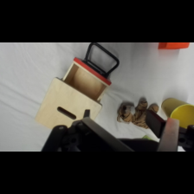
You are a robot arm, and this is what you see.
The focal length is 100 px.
farther of the striped toy tiger near (137, 113) and the pale wooden box near (69, 102) ... the striped toy tiger
the small red-fronted drawer near (93, 72) range from camera ... 0.276 metres
the point at (169, 122) or the point at (103, 123) in front ... the point at (169, 122)
the point at (19, 48) camera range ... 0.363 metres
